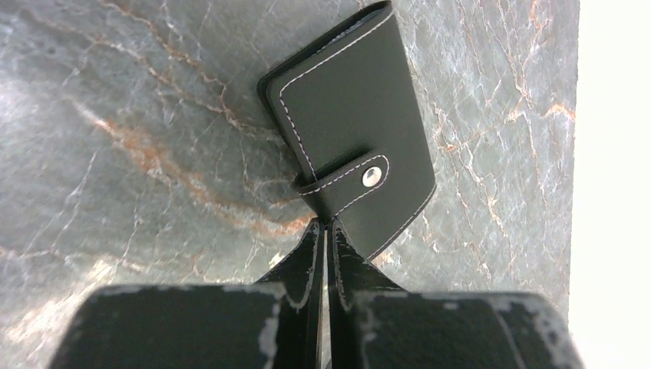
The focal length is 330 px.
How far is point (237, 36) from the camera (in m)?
0.122
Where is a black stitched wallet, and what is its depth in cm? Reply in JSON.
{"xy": [338, 95], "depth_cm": 13.3}
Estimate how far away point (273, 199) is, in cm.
15.1
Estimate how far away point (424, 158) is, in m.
0.177
